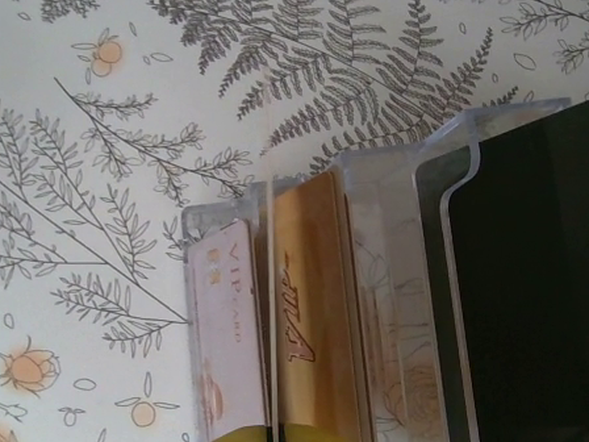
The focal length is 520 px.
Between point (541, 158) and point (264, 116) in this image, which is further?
point (264, 116)

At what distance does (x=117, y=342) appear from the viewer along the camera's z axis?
195 millimetres

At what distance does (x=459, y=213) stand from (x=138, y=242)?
0.127m

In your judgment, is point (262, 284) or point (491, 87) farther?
point (491, 87)

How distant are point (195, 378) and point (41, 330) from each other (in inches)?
2.51

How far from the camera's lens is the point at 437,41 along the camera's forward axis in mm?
227

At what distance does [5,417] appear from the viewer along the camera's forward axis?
187 millimetres

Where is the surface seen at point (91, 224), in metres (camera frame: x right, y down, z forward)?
(-0.082, 0.001, 0.203)

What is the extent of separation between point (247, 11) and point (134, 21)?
1.91 inches

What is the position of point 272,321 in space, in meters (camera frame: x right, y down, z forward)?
(-0.006, 0.029, 0.148)

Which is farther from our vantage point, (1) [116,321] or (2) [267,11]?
(2) [267,11]

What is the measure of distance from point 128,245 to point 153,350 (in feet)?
0.141

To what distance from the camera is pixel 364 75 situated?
22.2 centimetres

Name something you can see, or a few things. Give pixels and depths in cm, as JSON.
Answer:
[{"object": "thin credit card", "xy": [270, 337], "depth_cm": 14.7}]

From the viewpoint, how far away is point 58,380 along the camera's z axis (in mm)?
191

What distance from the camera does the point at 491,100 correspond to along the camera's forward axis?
0.222 metres

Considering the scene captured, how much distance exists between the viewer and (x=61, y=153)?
20.9 cm

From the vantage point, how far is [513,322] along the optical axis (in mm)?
119
